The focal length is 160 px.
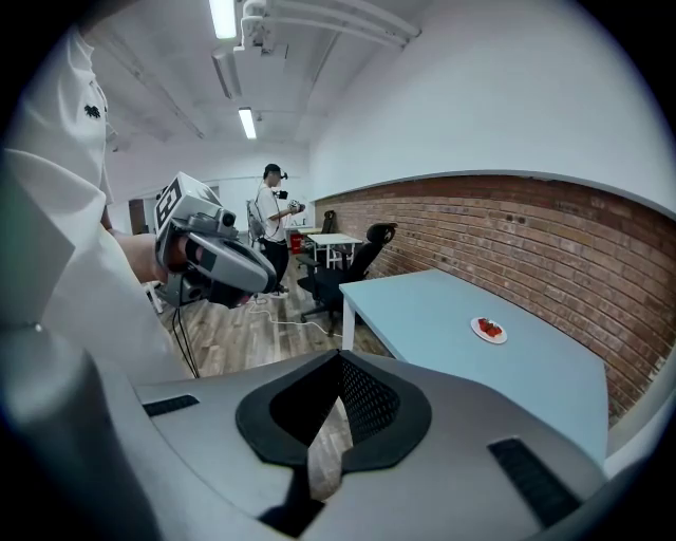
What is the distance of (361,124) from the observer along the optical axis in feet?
4.636

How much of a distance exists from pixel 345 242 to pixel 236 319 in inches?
62.90

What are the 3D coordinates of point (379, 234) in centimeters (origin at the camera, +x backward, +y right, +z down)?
(-108.4, 27.1, -26.8)

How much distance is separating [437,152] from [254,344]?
2.059 m

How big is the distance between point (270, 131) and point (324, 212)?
2318mm

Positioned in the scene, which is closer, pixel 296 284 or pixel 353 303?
pixel 353 303

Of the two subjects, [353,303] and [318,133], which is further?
[318,133]

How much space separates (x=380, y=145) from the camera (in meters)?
1.236

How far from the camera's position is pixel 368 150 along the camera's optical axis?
142.5 centimetres

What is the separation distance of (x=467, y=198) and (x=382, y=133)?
38.93 inches

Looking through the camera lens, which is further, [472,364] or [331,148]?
[331,148]

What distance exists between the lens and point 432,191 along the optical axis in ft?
3.288

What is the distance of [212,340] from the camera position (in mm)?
1241

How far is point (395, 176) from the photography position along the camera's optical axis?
1.168 meters

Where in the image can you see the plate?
[498,338]

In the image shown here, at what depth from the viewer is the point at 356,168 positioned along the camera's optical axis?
66.46 inches

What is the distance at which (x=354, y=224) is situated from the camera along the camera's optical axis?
2.199 metres

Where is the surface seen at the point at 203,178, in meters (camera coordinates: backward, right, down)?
(-2.644, -3.135, -2.147)
